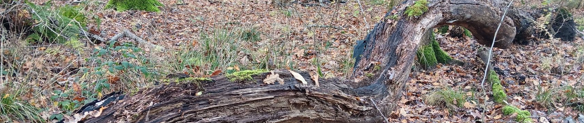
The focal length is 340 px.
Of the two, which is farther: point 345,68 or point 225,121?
point 345,68

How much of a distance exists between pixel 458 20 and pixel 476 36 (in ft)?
3.29

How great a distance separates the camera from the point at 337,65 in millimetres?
4942

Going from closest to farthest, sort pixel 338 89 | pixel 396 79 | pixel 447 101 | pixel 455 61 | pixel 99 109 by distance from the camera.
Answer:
pixel 99 109, pixel 338 89, pixel 396 79, pixel 447 101, pixel 455 61

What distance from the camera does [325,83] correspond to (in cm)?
272

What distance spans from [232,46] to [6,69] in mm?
2629

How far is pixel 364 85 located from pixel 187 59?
241cm

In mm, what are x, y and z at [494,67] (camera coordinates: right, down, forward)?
(3077, 89, 5211)

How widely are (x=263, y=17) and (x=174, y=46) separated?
2.19 meters

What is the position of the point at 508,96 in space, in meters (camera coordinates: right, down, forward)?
(2.76, 0.45, 4.37)

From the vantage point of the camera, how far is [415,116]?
3918mm

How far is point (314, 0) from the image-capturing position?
10.1 metres

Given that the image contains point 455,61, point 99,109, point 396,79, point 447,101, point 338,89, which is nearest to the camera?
point 99,109

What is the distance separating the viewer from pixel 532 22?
5.42 m

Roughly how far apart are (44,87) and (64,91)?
205 millimetres

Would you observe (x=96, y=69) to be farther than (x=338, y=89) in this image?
Yes

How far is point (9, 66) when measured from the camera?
3.77 metres

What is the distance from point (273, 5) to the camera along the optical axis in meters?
8.42

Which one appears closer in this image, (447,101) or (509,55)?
(447,101)

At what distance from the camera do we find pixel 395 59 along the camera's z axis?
3447 millimetres

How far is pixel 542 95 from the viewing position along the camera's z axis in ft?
13.7

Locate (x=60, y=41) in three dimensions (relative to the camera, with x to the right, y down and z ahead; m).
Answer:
(-3.32, -0.29, 4.81)

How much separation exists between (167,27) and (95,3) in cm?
192
